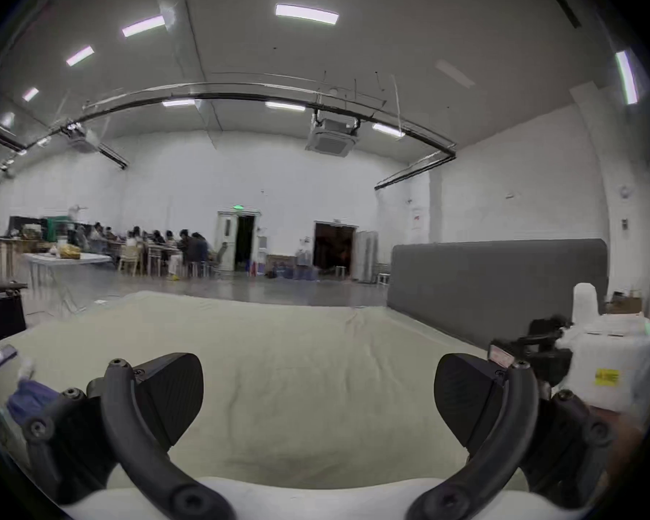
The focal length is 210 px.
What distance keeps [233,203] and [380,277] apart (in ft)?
18.635

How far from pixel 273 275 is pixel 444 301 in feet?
19.492

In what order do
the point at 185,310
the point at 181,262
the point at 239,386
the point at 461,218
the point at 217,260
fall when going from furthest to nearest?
the point at 461,218, the point at 217,260, the point at 181,262, the point at 185,310, the point at 239,386

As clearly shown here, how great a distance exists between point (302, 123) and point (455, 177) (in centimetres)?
610.8

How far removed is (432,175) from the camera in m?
7.335

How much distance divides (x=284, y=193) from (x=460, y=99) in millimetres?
6511

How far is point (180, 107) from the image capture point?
4.390 meters

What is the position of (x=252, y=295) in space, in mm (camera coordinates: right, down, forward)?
(-1417, 705, 3849)

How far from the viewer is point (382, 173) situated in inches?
320.36

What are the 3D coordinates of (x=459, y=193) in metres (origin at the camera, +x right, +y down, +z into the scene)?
(5.129, -2.465, 6.569)

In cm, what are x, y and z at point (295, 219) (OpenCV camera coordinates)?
(-106.2, -144.3, 724.2)

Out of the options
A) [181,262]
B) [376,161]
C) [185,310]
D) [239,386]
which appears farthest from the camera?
[376,161]

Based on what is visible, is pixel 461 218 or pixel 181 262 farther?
pixel 461 218

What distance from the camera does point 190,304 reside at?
3.675ft

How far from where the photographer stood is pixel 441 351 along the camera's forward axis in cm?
77.5

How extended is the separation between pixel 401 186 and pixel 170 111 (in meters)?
9.678

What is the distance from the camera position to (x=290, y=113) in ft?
18.152

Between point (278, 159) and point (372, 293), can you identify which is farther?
point (278, 159)

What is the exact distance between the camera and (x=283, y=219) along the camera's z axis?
23.390ft

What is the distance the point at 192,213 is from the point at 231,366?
7.366 meters

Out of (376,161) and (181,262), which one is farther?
(376,161)

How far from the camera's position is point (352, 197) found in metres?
7.819

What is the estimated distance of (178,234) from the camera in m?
6.059
